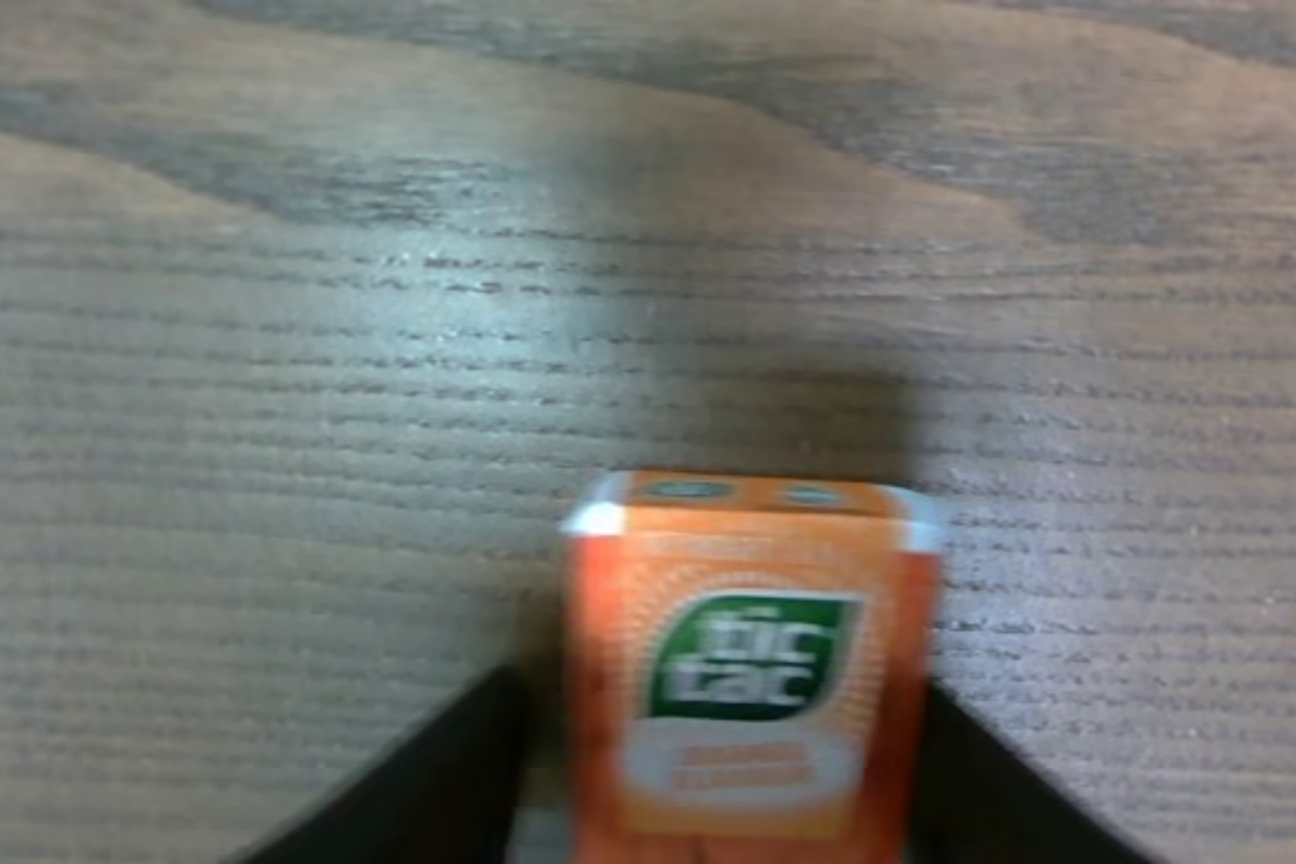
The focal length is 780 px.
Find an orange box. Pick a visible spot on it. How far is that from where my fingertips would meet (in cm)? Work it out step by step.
Where the fingertips would meet: at (695, 722), depth ≈ 9.6 cm
Orange box: at (754, 579), depth ≈ 7.8 cm
Ahead = object depth - fingertip depth = 7.8 - 9.6 = -1.8 cm
Right of the fingertips ≈ 0.6 cm
Down from the fingertips ≈ -2.1 cm
Straight-line distance = sqrt(ahead^2 + right^2 + down^2) = sqrt((-1.8)^2 + 0.6^2 + (-2.1)^2) = 2.8 cm
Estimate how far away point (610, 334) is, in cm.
8.7
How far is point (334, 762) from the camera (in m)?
0.097
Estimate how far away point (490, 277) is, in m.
0.086
